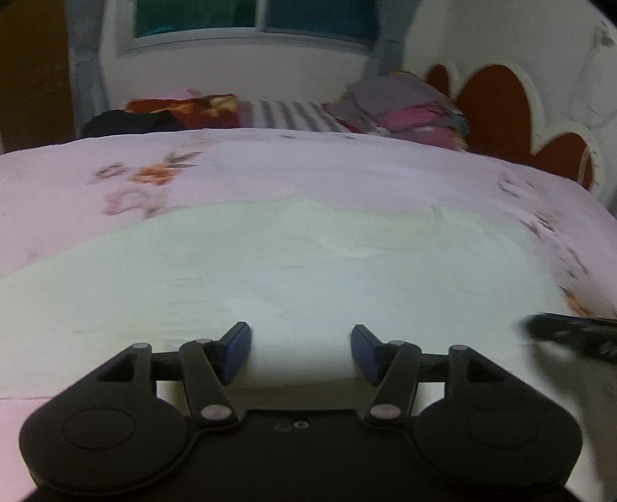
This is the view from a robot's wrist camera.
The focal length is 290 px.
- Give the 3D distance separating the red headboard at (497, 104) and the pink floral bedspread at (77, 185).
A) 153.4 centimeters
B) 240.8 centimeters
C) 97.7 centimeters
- A)
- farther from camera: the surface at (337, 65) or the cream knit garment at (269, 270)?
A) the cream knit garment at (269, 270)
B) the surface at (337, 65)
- B)
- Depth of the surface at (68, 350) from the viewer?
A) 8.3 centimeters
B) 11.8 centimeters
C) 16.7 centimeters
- B)
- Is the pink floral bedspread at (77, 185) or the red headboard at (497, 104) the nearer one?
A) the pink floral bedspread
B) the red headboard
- A)
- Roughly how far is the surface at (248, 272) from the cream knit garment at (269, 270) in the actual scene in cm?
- 1.4 centimeters
